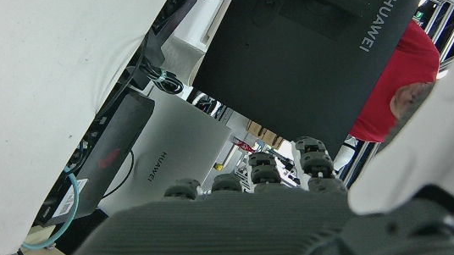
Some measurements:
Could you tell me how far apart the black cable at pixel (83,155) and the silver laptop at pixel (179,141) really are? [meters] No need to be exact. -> 0.25 meters.
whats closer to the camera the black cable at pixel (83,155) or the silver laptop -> The black cable.
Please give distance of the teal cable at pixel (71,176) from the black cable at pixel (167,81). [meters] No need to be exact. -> 0.23 meters.
